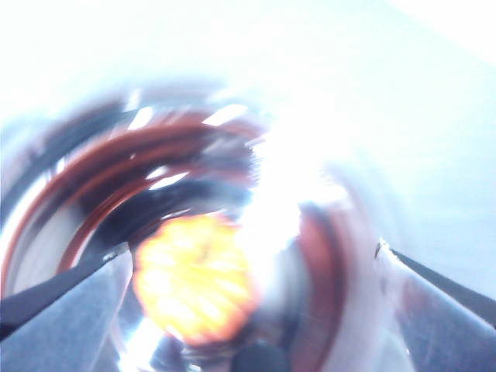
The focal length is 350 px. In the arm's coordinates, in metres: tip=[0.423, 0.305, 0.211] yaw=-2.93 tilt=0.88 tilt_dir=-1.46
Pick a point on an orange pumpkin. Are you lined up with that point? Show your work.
Orange pumpkin: pixel (194, 280)
Going straight down, the gripper lands at: (232, 298)
Offset right in the picture ≈ -0.024 m
Offset up in the picture ≈ 0.009 m
Picture right, in the arm's axes = (cos(yaw), sin(yaw)) = (cos(-2.93), sin(-2.93)) = (-0.978, -0.210)
Picture up, in the arm's axes = (-sin(yaw), cos(yaw)) = (0.210, -0.978)
Move = offset right · picture right + offset up · picture up = -0.024 · (-0.978, -0.210) + 0.009 · (0.210, -0.978) = (0.025, -0.004) m
Goal = tip + move = (0.423, 0.305) + (0.025, -0.004) = (0.448, 0.301) m
Length of the move = √(0.025² + (-0.004)²) = 0.025 m
Lined up (within 0.02 m)? 0.025 ≥ 0.02, so no
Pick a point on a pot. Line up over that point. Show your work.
Pot: pixel (94, 194)
Going straight down, the gripper lands at: (232, 298)
Offset right in the picture ≈ -0.103 m
Offset up in the picture ≈ 0.074 m
Picture right, in the arm's axes = (cos(yaw), sin(yaw)) = (cos(-2.93), sin(-2.93)) = (-0.978, -0.210)
Picture up, in the arm's axes = (-sin(yaw), cos(yaw)) = (0.210, -0.978)
Move = offset right · picture right + offset up · picture up = -0.103 · (-0.978, -0.210) + 0.074 · (0.210, -0.978) = (0.116, -0.051) m
Goal = tip + move = (0.423, 0.305) + (0.116, -0.051) = (0.539, 0.254) m
Length of the move = √(0.116² + (-0.051)²) = 0.127 m
Lined up before moving (within 0.02 m)? 0.127 ≥ 0.02, so no
